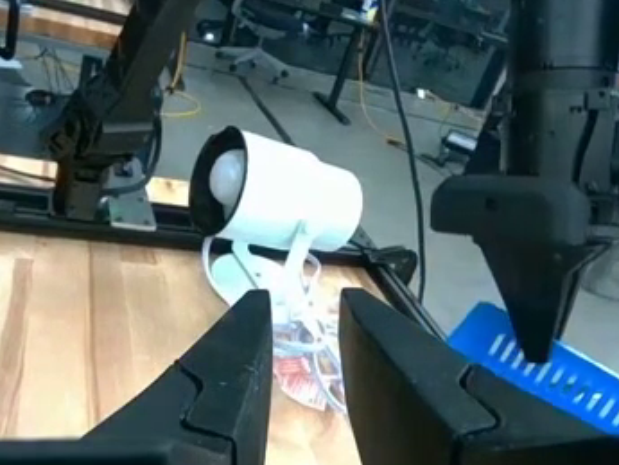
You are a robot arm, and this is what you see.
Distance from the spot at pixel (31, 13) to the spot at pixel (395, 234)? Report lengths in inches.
~86.6 in
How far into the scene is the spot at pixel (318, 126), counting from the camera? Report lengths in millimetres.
Maybe 4511 mm.
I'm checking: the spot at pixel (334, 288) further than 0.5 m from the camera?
Yes.
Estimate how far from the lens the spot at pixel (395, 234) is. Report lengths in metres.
Somewhere near 3.171 m.
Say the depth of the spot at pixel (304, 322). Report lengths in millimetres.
Roughly 505 mm.
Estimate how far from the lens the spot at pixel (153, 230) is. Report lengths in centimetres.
About 65.1 cm.
